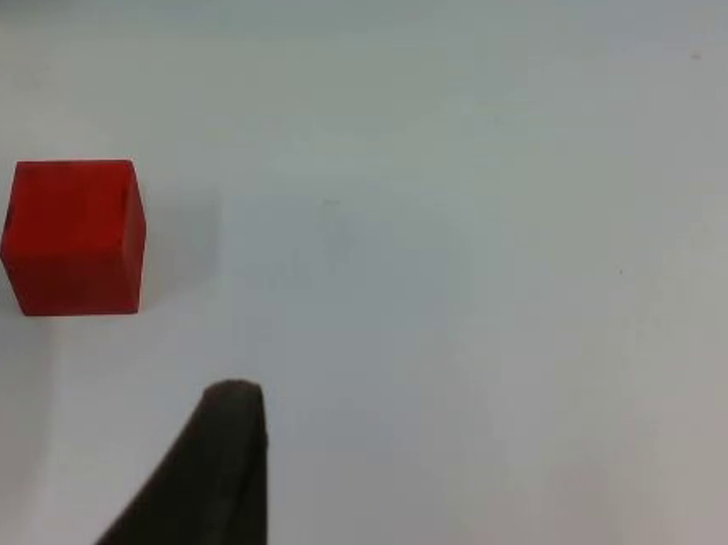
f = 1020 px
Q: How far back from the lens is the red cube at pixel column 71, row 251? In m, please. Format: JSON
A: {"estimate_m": 0.402}
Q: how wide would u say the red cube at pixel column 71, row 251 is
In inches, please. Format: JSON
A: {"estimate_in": 2.4}
